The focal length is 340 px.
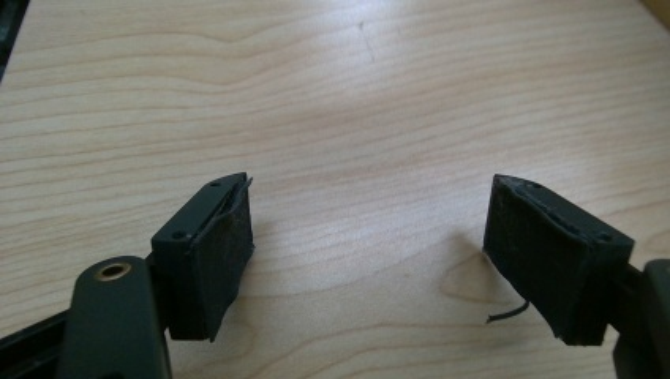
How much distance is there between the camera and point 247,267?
10.4 centimetres

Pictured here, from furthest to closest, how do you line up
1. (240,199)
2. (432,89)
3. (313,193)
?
1. (432,89)
2. (313,193)
3. (240,199)

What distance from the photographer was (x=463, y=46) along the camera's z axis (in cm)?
14.8

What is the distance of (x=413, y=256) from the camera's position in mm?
106

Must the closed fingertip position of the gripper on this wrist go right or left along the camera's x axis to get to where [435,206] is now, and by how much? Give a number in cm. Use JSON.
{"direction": "right", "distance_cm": 2.3}

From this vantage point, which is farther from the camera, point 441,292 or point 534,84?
point 534,84

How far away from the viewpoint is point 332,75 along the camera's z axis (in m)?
0.140

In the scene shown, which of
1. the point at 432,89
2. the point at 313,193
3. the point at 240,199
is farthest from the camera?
the point at 432,89

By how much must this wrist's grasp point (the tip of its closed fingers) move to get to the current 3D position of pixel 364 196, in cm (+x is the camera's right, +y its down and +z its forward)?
(0.0, 0.0, 0.4)

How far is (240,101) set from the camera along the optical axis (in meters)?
0.133

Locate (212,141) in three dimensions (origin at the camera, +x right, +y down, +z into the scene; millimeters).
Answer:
(-45, -18, 125)

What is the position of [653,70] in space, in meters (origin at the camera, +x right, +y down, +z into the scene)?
(0.133, -0.050, 0.143)

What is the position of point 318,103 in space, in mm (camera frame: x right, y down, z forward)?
(-7, -33, 133)

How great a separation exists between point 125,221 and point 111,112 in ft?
0.157

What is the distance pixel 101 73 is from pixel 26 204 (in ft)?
0.195

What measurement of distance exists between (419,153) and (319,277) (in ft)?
0.184

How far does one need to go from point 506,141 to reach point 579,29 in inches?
3.08

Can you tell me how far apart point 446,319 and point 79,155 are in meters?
0.134

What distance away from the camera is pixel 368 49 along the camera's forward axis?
14.7 cm

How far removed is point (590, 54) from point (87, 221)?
8.11 inches

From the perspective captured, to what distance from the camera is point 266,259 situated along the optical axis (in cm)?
10.5

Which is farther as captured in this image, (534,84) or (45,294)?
(534,84)

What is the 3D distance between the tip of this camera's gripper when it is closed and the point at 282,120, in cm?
4.4

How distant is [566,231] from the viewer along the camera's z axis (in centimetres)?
6.6

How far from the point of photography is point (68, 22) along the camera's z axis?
15.3cm

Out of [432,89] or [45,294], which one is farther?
[432,89]

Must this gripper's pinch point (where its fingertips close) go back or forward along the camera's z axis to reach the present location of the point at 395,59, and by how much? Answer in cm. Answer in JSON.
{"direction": "forward", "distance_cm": 3.3}
